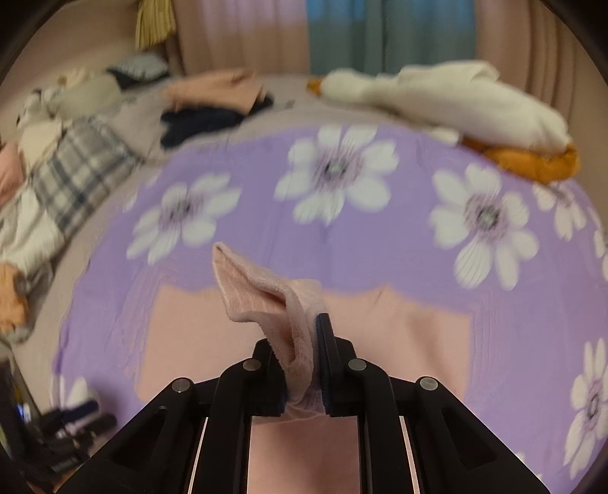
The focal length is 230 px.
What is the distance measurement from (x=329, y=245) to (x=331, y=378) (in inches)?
10.77

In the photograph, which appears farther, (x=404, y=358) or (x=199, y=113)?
(x=199, y=113)

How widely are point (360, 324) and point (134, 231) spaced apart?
475 millimetres

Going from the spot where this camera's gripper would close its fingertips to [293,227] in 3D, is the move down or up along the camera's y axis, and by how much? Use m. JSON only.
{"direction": "up", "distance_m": 0.090}

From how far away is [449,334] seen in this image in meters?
0.232

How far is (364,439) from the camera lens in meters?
0.048

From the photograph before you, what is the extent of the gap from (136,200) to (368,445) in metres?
0.651

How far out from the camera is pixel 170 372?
0.225 m

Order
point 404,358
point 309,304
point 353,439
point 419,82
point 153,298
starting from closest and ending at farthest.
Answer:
point 309,304 < point 353,439 < point 404,358 < point 153,298 < point 419,82

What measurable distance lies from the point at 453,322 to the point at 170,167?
0.717m

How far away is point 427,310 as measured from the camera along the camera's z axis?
25.7 cm

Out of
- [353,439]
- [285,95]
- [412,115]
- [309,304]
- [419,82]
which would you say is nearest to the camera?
[309,304]

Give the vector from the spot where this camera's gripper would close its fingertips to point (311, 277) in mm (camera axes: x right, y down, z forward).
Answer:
(9, -16, 177)

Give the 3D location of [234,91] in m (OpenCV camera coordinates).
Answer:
(-0.181, -0.445, 0.477)

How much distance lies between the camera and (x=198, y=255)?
35.0cm

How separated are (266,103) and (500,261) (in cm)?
68.4

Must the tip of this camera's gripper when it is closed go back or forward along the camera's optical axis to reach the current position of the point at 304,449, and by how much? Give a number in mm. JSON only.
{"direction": "forward", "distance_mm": 44}

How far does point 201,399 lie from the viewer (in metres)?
0.062

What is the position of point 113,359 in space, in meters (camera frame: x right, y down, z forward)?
(-0.275, 0.143, 0.235)

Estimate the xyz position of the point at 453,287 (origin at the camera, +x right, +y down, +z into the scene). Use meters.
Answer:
(0.206, 0.036, 0.274)

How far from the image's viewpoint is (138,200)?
0.476 meters

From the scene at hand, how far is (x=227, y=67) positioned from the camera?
94.1 centimetres

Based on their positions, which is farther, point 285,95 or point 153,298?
point 285,95

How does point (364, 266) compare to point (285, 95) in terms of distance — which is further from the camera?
point (285, 95)

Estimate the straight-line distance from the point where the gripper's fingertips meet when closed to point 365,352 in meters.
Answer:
0.136

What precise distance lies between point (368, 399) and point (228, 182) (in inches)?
19.83

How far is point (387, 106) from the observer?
0.526 m
